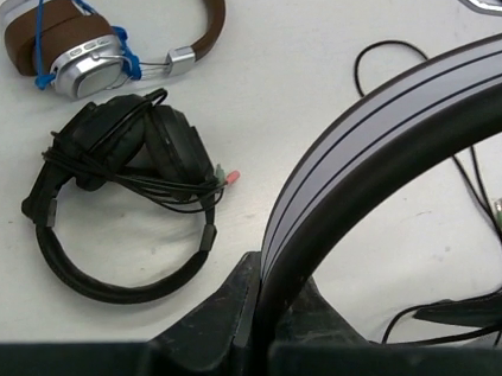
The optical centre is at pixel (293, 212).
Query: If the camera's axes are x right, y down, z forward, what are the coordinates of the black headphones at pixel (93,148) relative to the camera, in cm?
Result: (-16.3, -5.1, 37.7)
